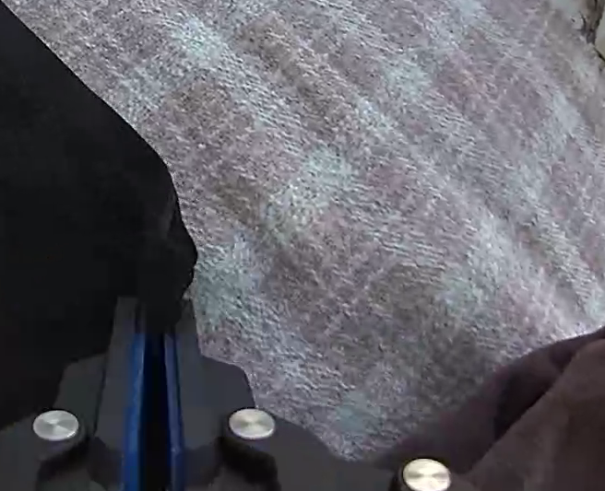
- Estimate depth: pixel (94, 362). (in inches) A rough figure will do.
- approximately 4 in
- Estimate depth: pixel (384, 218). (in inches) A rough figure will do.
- approximately 6 in
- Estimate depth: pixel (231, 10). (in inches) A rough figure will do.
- approximately 6 in
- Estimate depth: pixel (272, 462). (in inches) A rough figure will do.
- approximately 3 in
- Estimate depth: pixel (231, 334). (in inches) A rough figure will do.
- approximately 5 in
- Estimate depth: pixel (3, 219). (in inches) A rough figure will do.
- approximately 5 in
